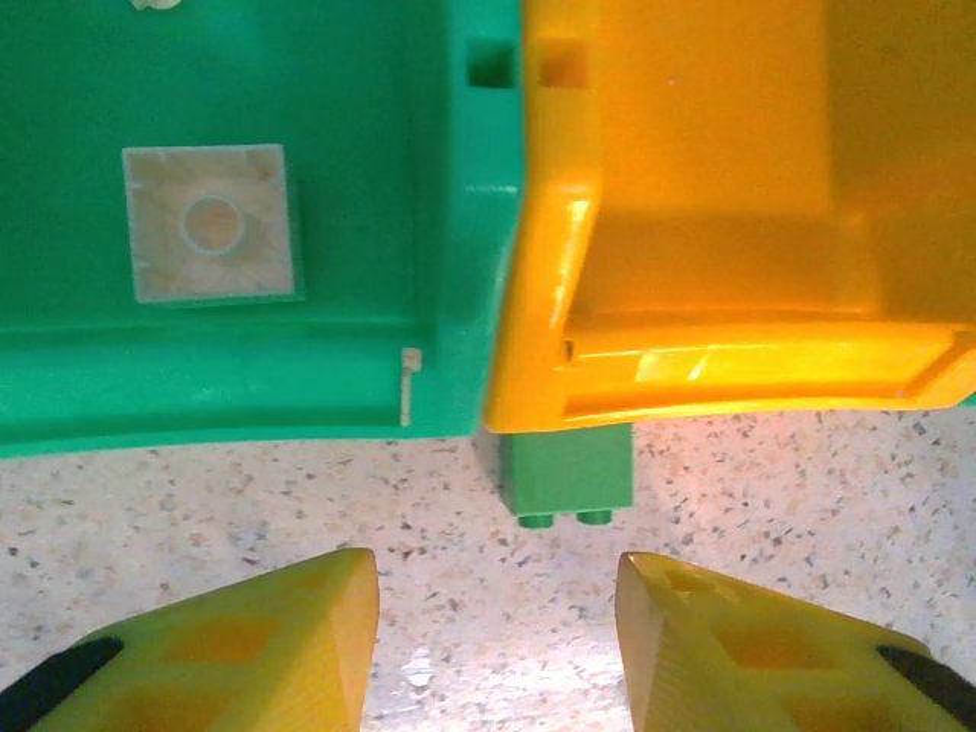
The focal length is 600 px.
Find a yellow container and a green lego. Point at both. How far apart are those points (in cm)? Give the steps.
Yellow container: at (748, 237), depth ≈ 16.7 cm
Green lego: at (574, 471), depth ≈ 14.8 cm
Offset across the image ≈ 8.2 cm
Depth offset = 16.7 − 14.8 = 1.9 cm
Straight-line distance = √(offset across the image² + depth offset²) = √(8.2² + 1.9²) = 8.4 cm
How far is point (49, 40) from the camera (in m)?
0.136
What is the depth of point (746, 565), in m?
0.174
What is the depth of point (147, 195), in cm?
12.1
